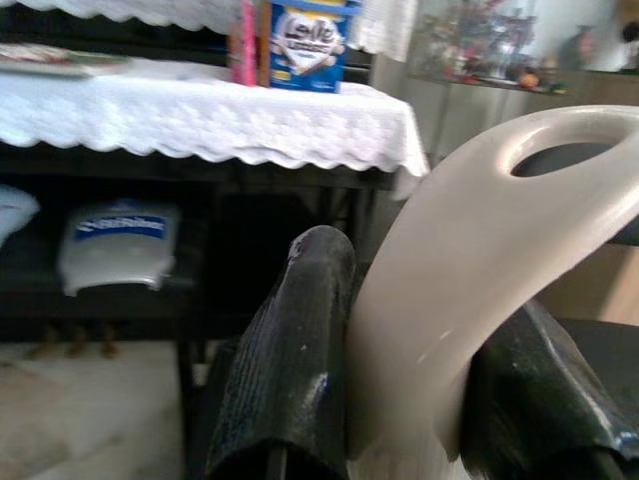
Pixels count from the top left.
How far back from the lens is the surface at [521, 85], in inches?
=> 40.7 inches
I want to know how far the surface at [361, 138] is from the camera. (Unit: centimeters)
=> 65.8 centimeters
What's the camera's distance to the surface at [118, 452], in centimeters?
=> 82.6 centimeters
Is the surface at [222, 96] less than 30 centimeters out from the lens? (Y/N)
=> N
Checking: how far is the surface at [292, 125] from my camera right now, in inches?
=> 24.7 inches
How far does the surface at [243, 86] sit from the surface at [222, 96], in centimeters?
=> 4.4 centimeters
